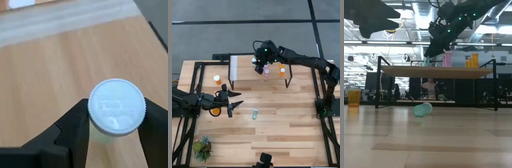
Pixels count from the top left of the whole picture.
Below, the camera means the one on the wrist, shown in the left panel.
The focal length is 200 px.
> Measure the width of the teal-green bottle at pixel x=116, y=109 from the image. Measure in millimeters. Format: JSON
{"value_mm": 25}
> Work out how far the teal-green bottle at pixel x=116, y=109 is from the camera's viewpoint. Measure in millimeters. Format: JSON
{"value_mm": 87}
